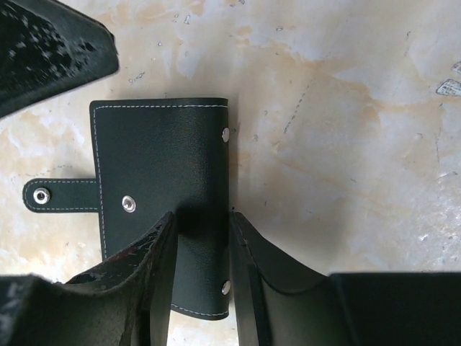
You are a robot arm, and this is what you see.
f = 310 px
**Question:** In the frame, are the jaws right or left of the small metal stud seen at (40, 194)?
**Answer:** right

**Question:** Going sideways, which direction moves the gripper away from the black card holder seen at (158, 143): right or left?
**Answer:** right

